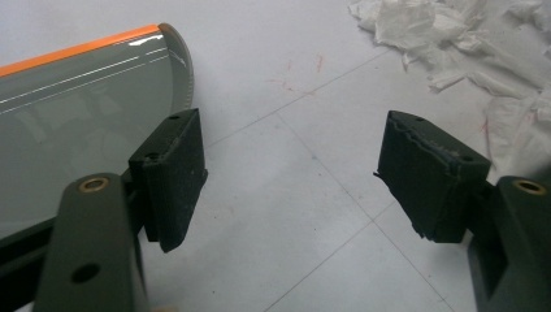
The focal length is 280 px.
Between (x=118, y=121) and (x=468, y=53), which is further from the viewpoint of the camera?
(x=468, y=53)

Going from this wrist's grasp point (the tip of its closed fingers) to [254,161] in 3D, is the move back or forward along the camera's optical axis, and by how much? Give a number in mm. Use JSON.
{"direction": "forward", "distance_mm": 65}

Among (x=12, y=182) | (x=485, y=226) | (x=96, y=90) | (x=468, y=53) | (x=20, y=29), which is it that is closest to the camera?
(x=485, y=226)

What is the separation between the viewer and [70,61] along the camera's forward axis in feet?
0.64

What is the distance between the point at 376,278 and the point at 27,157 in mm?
203

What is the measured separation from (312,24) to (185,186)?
0.686 ft

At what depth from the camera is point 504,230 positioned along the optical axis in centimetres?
6.1

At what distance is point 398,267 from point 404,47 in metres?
0.18

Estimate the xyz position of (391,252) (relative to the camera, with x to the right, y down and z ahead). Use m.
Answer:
(0.063, 0.052, 0.151)

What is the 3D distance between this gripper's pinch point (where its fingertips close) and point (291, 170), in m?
0.07

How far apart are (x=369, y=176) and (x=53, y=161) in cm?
18.5

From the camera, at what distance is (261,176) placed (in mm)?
168

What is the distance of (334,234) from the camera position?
6.05 inches

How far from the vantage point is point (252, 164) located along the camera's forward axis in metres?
0.17

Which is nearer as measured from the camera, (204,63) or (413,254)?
(413,254)

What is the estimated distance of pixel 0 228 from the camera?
0.14m

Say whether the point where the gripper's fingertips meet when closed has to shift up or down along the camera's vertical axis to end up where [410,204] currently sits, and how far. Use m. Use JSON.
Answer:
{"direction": "down", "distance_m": 0.021}

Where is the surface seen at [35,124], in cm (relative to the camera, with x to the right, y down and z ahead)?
(-14.6, -2.0, 17.1)

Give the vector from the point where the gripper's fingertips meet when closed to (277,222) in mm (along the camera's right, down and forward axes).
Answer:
(-4, 41, 47)

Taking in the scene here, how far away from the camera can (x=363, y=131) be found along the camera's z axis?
19.1 centimetres

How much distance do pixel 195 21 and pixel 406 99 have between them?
0.18 metres

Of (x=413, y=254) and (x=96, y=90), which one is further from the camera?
(x=96, y=90)

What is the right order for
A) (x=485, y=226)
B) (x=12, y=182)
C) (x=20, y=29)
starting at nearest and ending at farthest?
(x=485, y=226) < (x=12, y=182) < (x=20, y=29)

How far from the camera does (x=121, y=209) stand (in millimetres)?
66

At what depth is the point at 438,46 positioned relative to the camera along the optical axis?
242mm

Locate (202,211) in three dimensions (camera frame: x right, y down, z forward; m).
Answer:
(-0.040, 0.030, 0.154)
